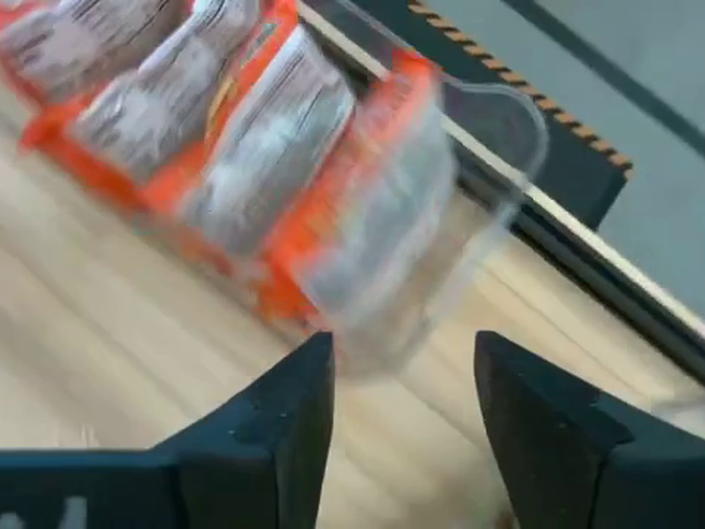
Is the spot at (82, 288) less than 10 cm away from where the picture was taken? No
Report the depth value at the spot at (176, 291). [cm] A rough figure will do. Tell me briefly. The spot at (176, 291) appears at a camera distance of 30 cm.
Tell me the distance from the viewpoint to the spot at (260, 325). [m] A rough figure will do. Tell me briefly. The spot at (260, 325) is at a depth of 0.30 m.
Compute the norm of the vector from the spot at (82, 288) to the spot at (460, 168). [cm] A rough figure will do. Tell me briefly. From the spot at (82, 288) to the spot at (460, 168) it is 25 cm.
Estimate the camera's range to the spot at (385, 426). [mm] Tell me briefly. Along the camera's viewing axis, the spot at (385, 426) is 291 mm out.
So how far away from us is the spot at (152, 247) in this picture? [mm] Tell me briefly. From the viewpoint of this photo, the spot at (152, 247) is 302 mm away.
